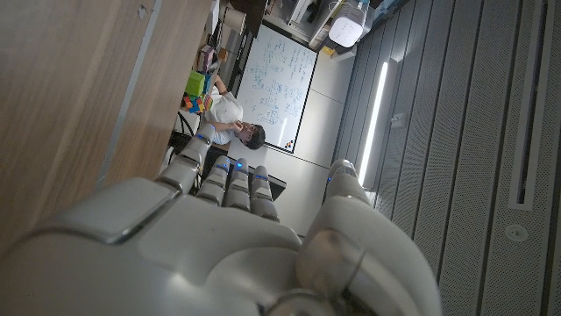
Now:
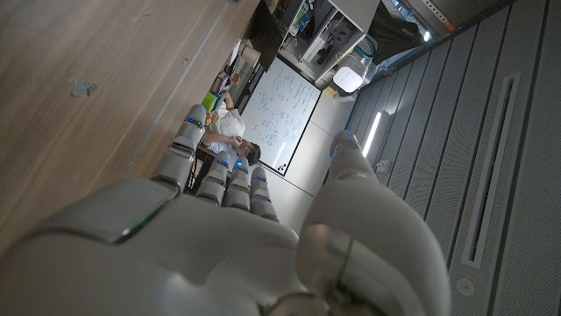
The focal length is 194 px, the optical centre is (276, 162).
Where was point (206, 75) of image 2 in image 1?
[183, 43]
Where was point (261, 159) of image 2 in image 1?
[266, 140]
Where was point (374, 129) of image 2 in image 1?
[382, 82]
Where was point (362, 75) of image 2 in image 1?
[361, 22]
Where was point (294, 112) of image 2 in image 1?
[293, 83]
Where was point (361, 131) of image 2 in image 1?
[367, 88]
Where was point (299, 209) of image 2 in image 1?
[313, 183]
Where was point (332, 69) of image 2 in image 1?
[326, 25]
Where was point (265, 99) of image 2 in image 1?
[258, 75]
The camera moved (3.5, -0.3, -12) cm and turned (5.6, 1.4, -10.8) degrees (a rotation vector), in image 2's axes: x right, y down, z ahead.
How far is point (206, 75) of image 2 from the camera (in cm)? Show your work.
In image 1: (183, 43)
Lens distortion: small, but non-square pixels can throw off triangulation
Estimated depth ~ 58.0 cm
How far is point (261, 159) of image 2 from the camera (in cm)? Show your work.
In image 1: (266, 140)
Lens distortion: small
With the camera's turn undone = (266, 140) rotated by (-5.6, -1.4, 10.8) degrees = (264, 157)
Parallax in x = 264 - 261 = 3 px, too small to triangulate
Estimated depth ~ 225.0 cm
